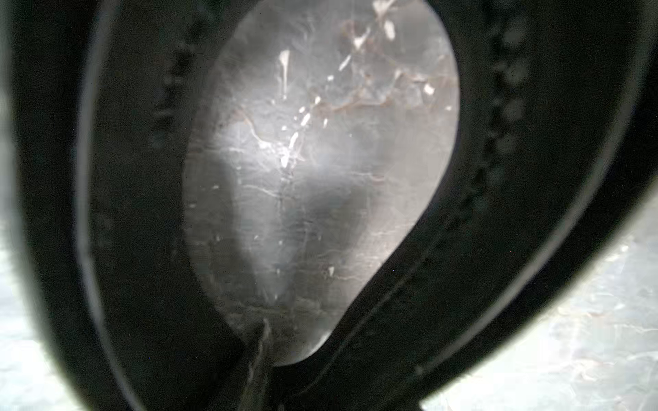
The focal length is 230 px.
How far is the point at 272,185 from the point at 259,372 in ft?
0.181

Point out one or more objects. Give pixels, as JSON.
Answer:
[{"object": "dark ring", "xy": [498, 213]}]

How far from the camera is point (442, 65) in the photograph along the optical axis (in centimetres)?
7.2

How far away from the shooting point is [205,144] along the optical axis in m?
0.068

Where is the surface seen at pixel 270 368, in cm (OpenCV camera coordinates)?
(-1.9, 5.8, 8.8)

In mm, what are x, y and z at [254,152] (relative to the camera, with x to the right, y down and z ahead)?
(-20, -15, 71)

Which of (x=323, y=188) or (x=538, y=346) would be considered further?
(x=538, y=346)

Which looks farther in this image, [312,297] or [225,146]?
[312,297]

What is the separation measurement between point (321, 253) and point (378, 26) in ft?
0.228

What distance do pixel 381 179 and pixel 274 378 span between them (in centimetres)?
8.4

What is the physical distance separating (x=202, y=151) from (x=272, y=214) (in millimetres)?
27

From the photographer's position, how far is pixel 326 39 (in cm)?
6.5

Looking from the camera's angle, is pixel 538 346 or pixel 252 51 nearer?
pixel 252 51

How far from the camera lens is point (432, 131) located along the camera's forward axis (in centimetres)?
7.8

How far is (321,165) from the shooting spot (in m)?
0.075

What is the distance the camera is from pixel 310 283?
3.51 inches

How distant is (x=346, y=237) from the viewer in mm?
85

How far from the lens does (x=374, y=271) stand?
9.2cm
